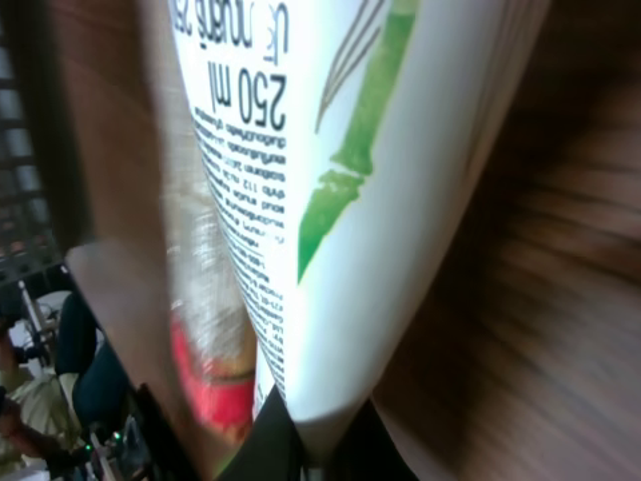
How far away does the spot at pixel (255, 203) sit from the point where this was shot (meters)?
Roughly 0.072 m.
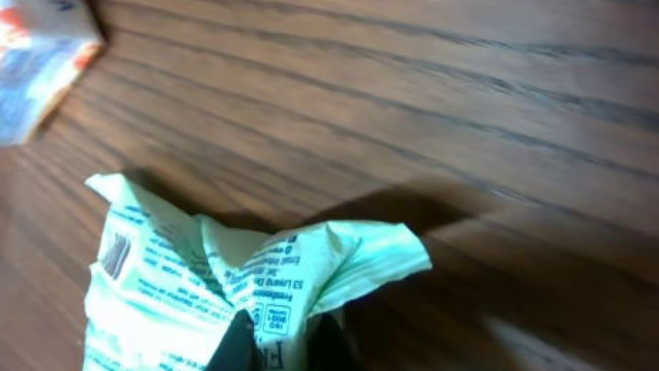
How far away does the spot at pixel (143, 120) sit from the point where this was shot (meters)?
Roughly 0.145 m.
